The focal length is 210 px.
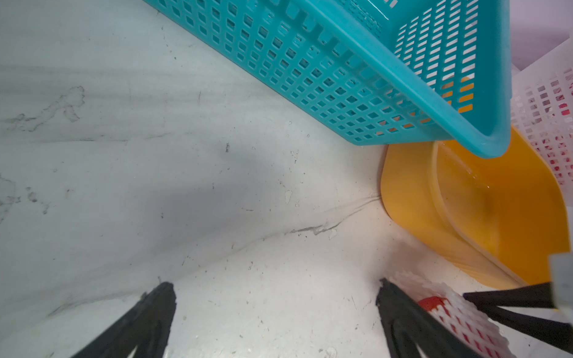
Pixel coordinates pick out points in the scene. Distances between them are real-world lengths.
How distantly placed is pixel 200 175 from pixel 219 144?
2.9 cm

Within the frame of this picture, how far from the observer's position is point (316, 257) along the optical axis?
18.4 cm

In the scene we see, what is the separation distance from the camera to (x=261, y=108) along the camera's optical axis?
0.187 metres

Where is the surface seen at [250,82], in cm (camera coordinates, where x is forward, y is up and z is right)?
(18.7, 8.3, -3.3)

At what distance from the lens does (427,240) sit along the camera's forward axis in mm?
229

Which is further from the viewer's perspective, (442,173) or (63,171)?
(442,173)

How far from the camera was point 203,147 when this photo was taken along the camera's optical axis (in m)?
0.160

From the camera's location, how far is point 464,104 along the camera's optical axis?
162 millimetres

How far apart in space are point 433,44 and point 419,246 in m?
0.207

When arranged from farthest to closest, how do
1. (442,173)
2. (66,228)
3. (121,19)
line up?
(442,173), (121,19), (66,228)

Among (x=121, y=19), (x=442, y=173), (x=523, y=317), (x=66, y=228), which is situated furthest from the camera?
(x=442, y=173)

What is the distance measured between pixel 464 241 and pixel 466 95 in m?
0.110

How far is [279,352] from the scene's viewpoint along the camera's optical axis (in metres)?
0.157

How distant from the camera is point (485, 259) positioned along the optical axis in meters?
0.191

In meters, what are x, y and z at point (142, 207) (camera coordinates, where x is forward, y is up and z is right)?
(0.137, -0.018, -0.098)

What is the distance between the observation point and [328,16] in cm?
9.0

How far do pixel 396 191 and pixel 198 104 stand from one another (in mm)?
194

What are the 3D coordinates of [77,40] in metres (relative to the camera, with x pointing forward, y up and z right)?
(0.137, 0.090, -0.145)

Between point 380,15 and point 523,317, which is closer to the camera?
point 523,317

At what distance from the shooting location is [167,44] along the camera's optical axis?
0.162 meters

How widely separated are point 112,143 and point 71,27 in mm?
82

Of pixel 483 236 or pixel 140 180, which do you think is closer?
pixel 140 180

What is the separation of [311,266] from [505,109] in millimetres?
176
